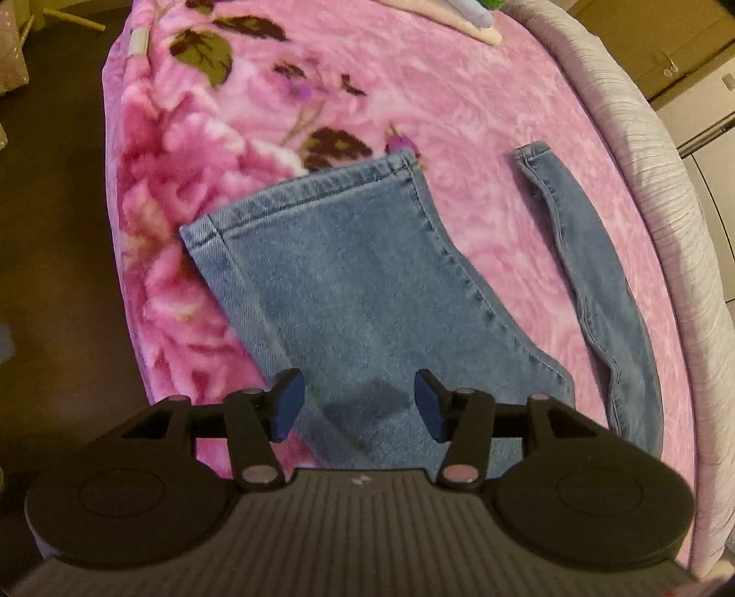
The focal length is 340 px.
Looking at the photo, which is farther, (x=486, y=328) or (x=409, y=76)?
(x=409, y=76)

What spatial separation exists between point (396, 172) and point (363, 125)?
0.171 ft

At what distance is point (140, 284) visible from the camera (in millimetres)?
144

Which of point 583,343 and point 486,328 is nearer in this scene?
point 486,328

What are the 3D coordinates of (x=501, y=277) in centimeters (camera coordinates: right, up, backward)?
(11.5, 1.3, -26.3)

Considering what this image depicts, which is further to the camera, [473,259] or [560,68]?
[560,68]

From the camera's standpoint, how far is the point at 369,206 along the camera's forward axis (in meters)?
0.200

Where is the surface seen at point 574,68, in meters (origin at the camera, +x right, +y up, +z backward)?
(0.544, 0.571, -0.602)

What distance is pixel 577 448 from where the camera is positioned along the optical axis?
2.38 inches

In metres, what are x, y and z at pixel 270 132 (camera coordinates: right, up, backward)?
(-0.056, 0.101, -0.194)

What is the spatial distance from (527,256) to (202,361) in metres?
0.281

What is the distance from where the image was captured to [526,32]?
24.69 inches

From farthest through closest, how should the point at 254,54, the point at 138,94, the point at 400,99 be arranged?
the point at 400,99
the point at 254,54
the point at 138,94

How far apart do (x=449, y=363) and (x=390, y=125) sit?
0.187m

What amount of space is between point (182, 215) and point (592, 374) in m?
0.393

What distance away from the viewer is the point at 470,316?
0.688 feet

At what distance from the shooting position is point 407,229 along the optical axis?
8.12 inches

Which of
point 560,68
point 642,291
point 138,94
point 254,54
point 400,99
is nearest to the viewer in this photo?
point 138,94

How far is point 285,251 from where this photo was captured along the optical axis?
17.1 cm

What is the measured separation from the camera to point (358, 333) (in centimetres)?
17.5

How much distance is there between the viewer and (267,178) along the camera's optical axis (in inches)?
7.20

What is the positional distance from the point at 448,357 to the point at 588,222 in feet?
1.035

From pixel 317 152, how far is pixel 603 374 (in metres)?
0.373
